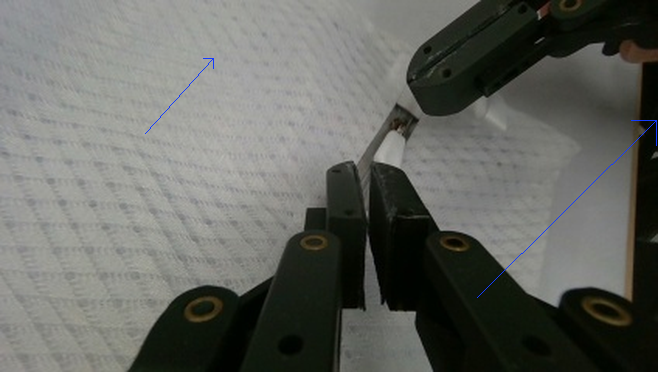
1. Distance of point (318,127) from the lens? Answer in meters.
0.127
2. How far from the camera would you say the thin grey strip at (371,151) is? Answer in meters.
0.130
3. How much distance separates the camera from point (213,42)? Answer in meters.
0.126
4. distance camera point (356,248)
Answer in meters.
0.076
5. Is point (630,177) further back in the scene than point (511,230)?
Yep.
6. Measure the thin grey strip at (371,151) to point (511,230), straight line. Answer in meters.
0.067
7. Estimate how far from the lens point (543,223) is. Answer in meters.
0.145
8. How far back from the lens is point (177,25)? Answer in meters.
0.123
